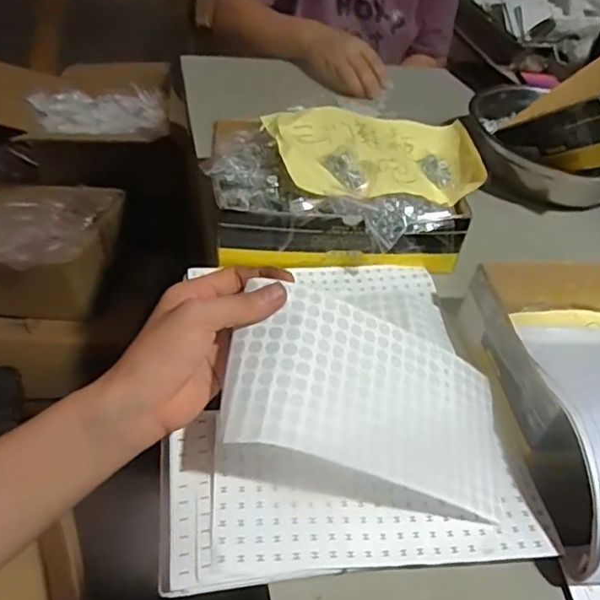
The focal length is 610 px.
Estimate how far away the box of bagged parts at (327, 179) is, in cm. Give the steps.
Endpoints: (201, 170), (486, 177)
True size ≈ 29.1 cm
Size in pixels = √((486 - 201)² + (177 - 170)²) = 285 px
Depth = focal length · true size / size in pixels = 610 · 29.1 / 285 = 62.3 cm
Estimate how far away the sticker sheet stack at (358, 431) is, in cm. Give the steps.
Endpoints: (160, 547), (556, 550)
True size ≈ 27.5 cm
Size in pixels = √((556 - 160)² + (550 - 547)²) = 396 px
Depth = focal length · true size / size in pixels = 610 · 27.5 / 396 = 42.4 cm
